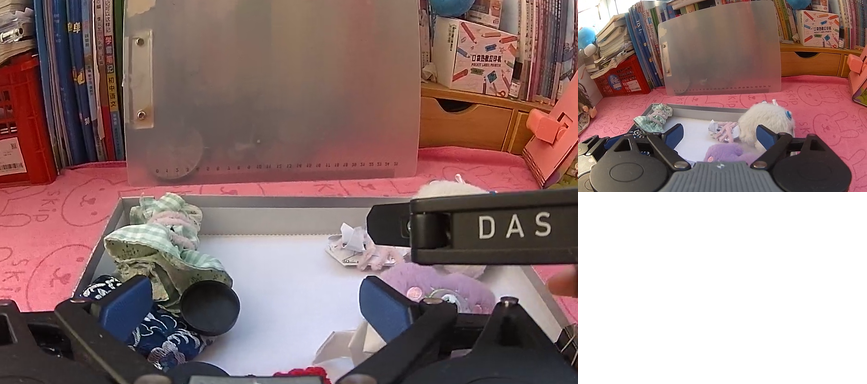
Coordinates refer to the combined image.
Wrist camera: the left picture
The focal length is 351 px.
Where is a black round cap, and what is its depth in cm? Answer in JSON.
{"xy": [210, 308], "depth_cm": 18.3}
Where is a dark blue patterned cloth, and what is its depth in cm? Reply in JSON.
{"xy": [163, 337], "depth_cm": 15.6}
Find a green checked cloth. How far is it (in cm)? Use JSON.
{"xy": [163, 250], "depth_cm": 17.2}
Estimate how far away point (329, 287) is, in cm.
22.4
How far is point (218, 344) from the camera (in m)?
0.185
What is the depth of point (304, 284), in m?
0.225
